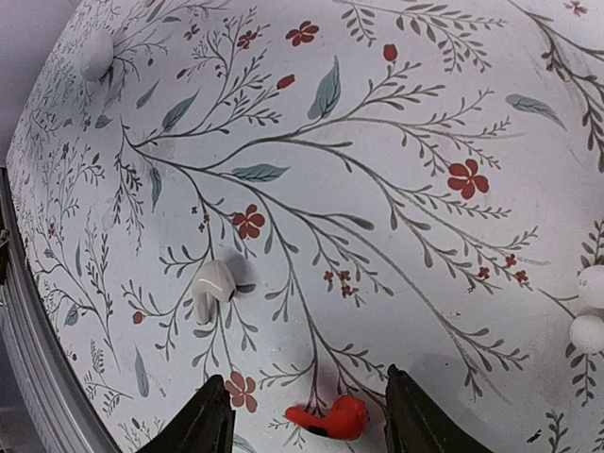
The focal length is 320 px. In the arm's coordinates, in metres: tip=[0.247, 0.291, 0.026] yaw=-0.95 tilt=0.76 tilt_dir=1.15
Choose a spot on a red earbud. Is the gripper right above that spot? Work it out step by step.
Red earbud: at (330, 418)
Where the gripper would land: (329, 374)
Error right in the image: about 0.003 m
Error up in the image: about -0.015 m
Image right, in the arm's axes = (cos(yaw), sin(yaw)) = (cos(-0.95), sin(-0.95)) = (0.582, -0.813)
Image up, in the arm's axes = (-sin(yaw), cos(yaw)) = (0.813, 0.582)
Move = error right * image right + error up * image up = 0.003 * (0.582, -0.813) + (-0.015) * (0.813, 0.582) = (-0.010, -0.011) m
Goal = tip + move = (0.247, 0.291) + (-0.010, -0.011) = (0.237, 0.280) m
Length of the move = sqrt((-0.010)^2 + (-0.011)^2) = 0.015 m
Lined up (within 0.02 m)? 0.015 < 0.02, so yes
